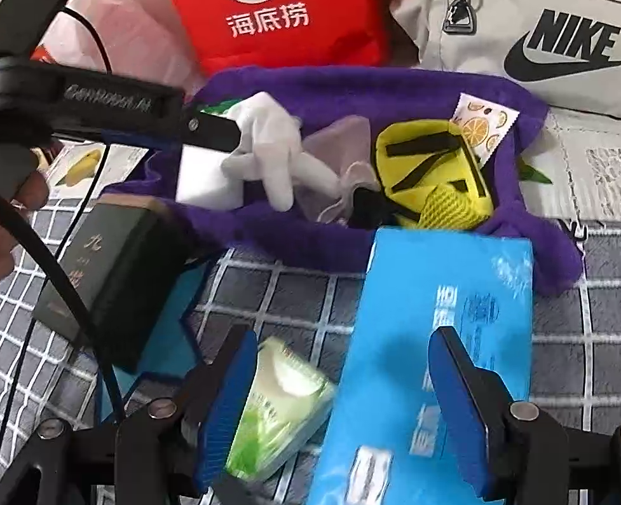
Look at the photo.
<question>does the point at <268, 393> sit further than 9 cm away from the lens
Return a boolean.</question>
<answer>True</answer>
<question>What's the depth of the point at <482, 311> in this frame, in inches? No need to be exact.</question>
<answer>The depth of the point at <482, 311> is 7 in.</answer>
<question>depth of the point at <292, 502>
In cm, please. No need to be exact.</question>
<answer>The camera is separated from the point at <292, 502> by 19 cm.</answer>
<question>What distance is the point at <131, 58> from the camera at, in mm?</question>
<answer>From the viewpoint of this photo, the point at <131, 58> is 394 mm away.</answer>
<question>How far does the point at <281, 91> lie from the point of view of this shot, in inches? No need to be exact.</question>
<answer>Looking through the camera, the point at <281, 91> is about 16 in away.</answer>
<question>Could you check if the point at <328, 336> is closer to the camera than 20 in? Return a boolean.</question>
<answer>True</answer>
